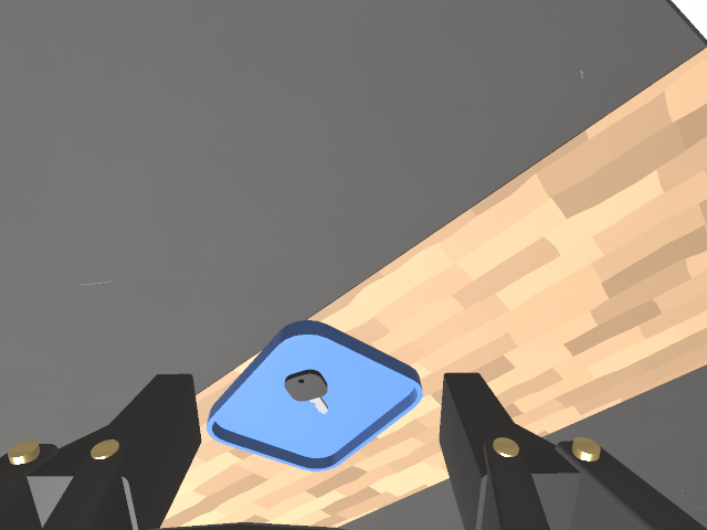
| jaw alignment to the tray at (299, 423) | left 0.029 metres / down 0.134 metres |
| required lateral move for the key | left |
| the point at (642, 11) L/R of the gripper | right |
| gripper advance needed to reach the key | 0.145 metres |
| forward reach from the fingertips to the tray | 0.162 metres |
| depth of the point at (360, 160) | 0.196 metres |
